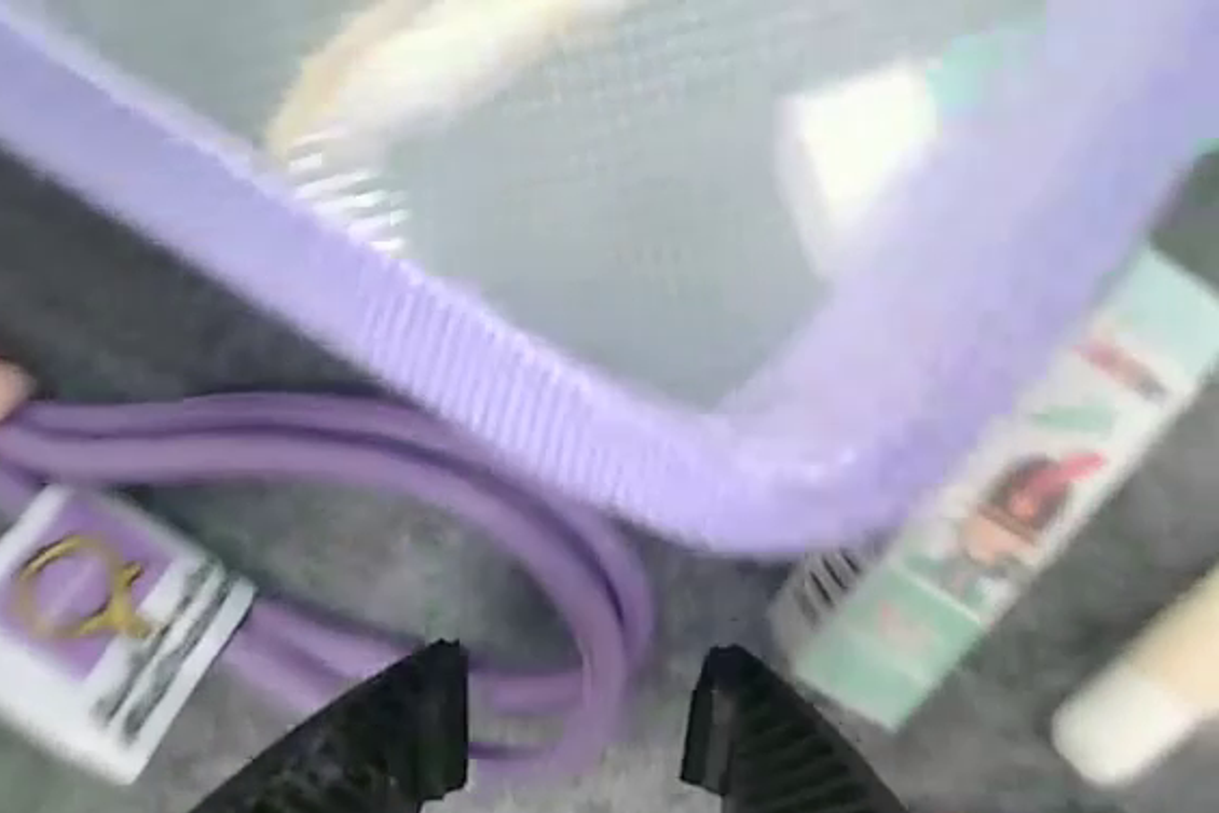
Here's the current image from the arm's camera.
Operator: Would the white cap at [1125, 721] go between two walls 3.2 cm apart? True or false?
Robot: True
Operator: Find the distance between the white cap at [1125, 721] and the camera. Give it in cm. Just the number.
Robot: 12.8
